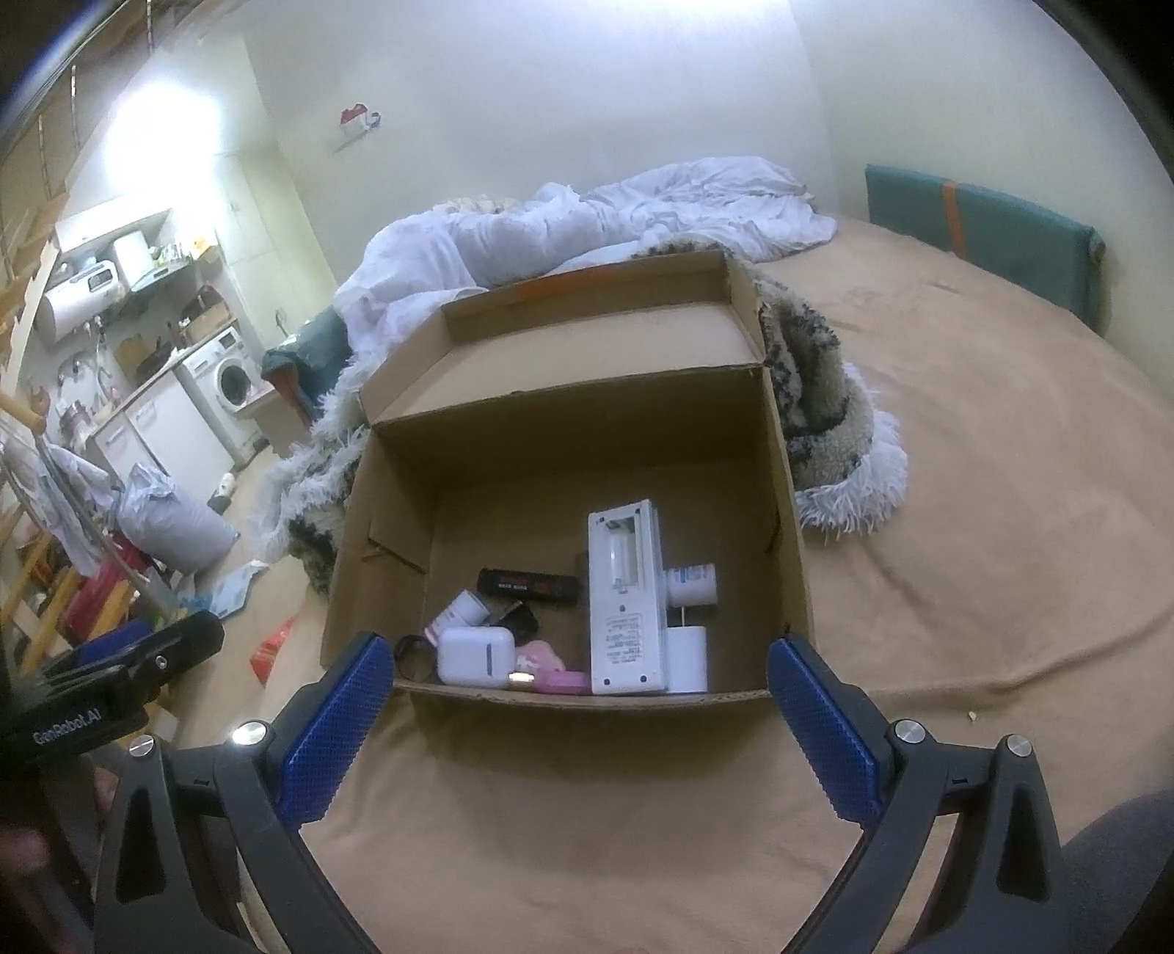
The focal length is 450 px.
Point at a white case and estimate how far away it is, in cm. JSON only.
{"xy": [625, 568], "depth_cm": 27.7}
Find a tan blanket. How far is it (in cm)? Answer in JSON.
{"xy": [739, 829], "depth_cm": 18.8}
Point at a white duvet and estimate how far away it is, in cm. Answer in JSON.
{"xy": [743, 203], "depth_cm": 111.5}
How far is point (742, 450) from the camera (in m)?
0.317
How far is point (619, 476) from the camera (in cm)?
35.0
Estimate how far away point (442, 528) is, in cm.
37.7
